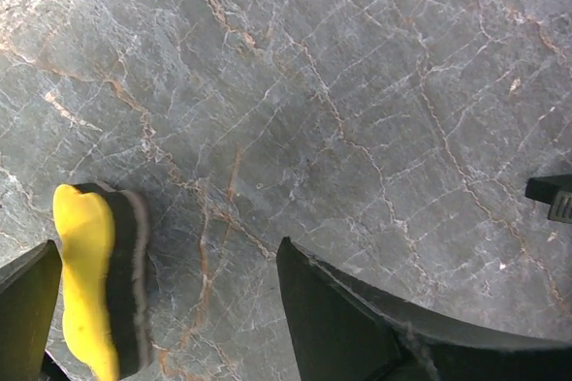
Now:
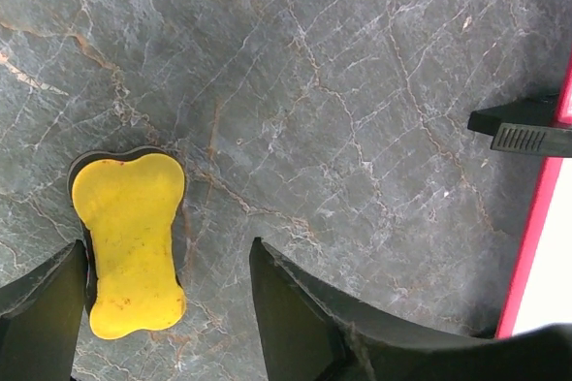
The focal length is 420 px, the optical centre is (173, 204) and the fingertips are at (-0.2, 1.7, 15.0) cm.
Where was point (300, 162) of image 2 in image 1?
[323, 213]
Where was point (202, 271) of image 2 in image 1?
[217, 311]
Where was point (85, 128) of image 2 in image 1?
[114, 161]
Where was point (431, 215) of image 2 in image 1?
[484, 289]
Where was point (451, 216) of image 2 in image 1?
[511, 293]
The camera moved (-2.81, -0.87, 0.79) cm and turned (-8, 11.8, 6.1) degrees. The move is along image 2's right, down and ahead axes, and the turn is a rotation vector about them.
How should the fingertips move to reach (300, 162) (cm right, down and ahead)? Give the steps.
Match in image 1: (323, 213)
Lens distortion: small
Without the rotation = (323, 213) rotated by (8, -11.8, -6.1) degrees = (229, 144)
Shift in x = 229 - 300 = -71 px
Pixels from centre = 229 - 173 = 56 px
Depth = (focal length · move right - pixels from centre · move ahead) / shift = (420 · (-2.81) - 56 · 0.79) / (-71) = (-1180.2 - 44.24) / (-71) = -1224.44 / (-71) = 17.2 cm
Right of the camera = (x - centre x) · depth / focal length = (300 - 173) · 17.2 / 420 = 5.2 cm
Down from the camera = (y - centre y) · depth / focal length = (162 - 204) · 17.2 / 420 = -1.7 cm
From the fingertips = (right, down, depth) - fingertips = (5.2, -1.7, 17.2) - (-0.2, 1.7, 15.0) = (5.4, -3.4, 2.2) cm
Would closing now pinch that exact spot? no
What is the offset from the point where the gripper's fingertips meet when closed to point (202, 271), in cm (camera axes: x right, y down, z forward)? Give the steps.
Match in image 1: (217, 311)
Lens distortion: small
Without the rotation = (217, 311) rotated by (8, -11.8, -6.1) degrees = (138, 249)
Shift in x = 138 - 202 = -64 px
Pixels from centre = 138 - 173 = -35 px
Depth = (focal length · move right - pixels from centre · move ahead) / shift = (420 · (-2.81) - (-35) · 0.79) / (-64) = (-1180.2 - (-27.65)) / (-64) = -1152.55 / (-64) = 18.0 cm
Right of the camera = (x - centre x) · depth / focal length = (202 - 173) · 18.0 / 420 = 1.2 cm
Down from the camera = (y - centre y) · depth / focal length = (271 - 204) · 18.0 / 420 = 2.9 cm
From the fingertips = (right, down, depth) - fingertips = (1.2, 2.9, 18.0) - (-0.2, 1.7, 15.0) = (1.4, 1.2, 3.0) cm
Would closing now pinch that exact spot? no
